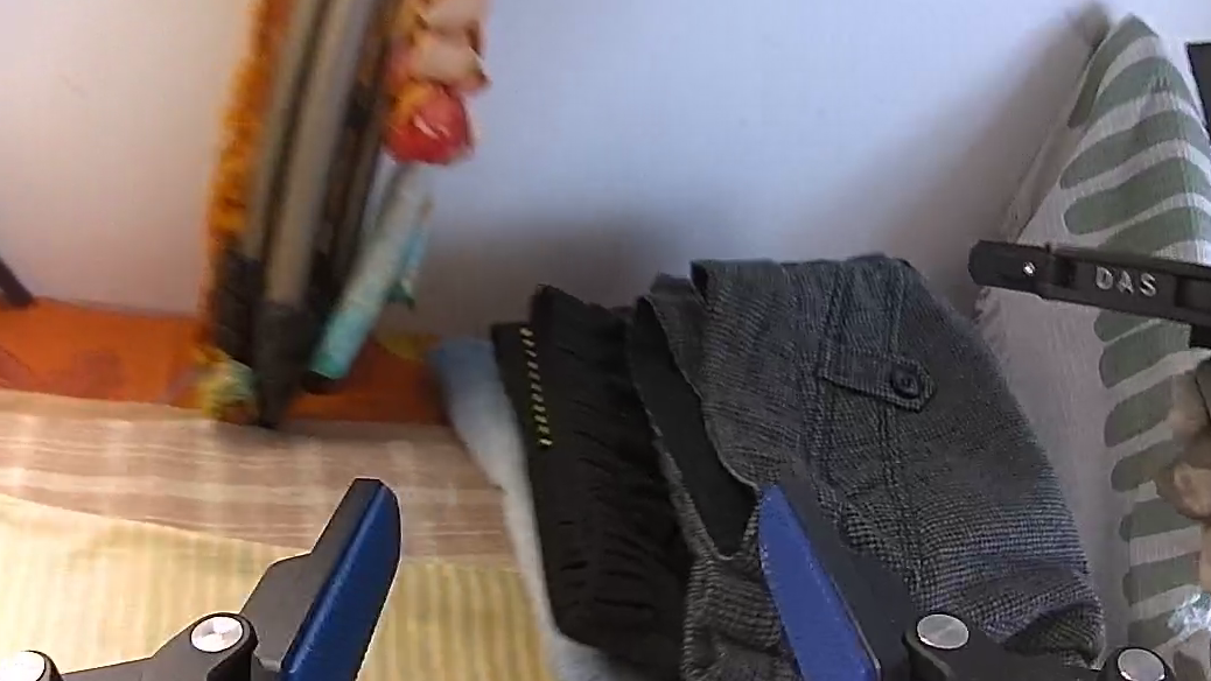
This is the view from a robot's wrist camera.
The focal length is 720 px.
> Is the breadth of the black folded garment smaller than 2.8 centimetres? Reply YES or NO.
NO
